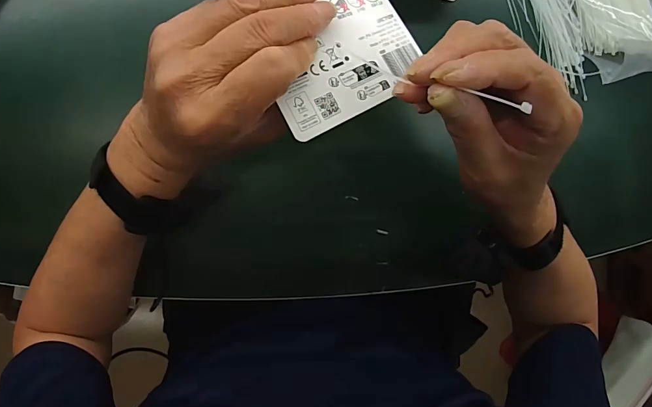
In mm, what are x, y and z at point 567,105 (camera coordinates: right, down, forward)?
(124, -43, 172)

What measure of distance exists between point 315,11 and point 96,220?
201mm

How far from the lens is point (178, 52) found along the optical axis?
0.569 feet

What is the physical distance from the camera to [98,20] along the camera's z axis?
311 mm

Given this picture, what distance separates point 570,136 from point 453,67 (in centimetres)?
7.8

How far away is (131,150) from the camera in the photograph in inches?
9.12

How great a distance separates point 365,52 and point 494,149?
9.1 centimetres

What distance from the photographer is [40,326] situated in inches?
10.33

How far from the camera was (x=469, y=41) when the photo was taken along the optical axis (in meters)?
0.176

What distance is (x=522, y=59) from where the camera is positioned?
15.9cm

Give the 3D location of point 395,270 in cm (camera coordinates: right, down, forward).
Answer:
(6.6, 6.3, 37.1)

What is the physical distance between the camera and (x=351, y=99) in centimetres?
21.6

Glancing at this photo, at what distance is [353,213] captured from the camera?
365 mm

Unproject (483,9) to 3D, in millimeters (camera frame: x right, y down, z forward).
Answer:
(171, -185, 354)

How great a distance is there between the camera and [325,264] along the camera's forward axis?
0.365 metres
